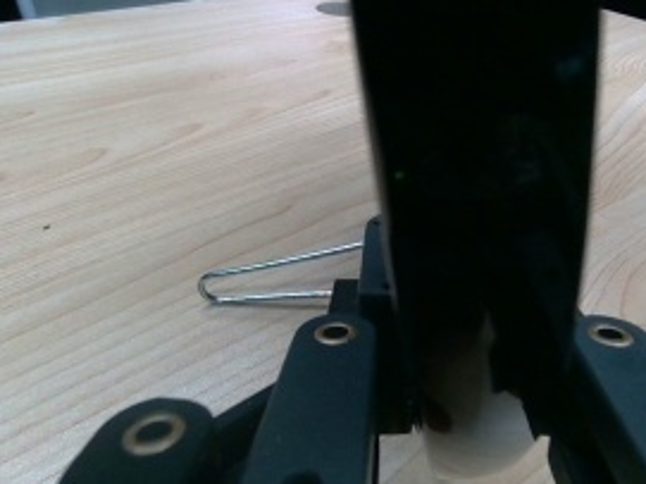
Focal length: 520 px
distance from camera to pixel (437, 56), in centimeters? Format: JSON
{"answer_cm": 4.2}

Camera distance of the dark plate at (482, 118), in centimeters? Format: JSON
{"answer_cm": 4.5}

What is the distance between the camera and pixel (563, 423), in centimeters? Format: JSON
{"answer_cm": 7.0}

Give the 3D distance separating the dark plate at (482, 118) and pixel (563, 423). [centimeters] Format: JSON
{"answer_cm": 4.9}

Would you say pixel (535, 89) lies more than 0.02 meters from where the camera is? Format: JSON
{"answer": true}

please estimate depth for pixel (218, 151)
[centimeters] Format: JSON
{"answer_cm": 26.6}

